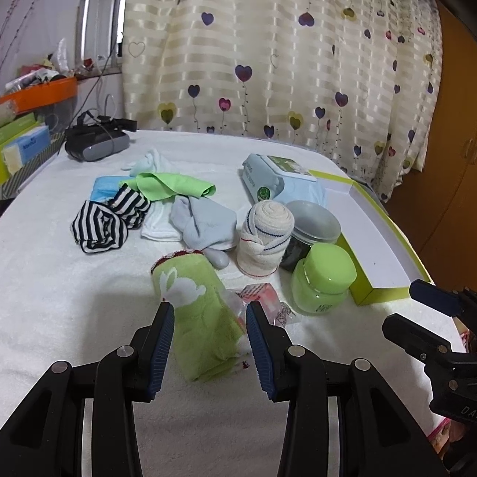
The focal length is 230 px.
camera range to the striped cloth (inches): 9.3
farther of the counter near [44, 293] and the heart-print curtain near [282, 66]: heart-print curtain
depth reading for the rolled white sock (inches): 7.6
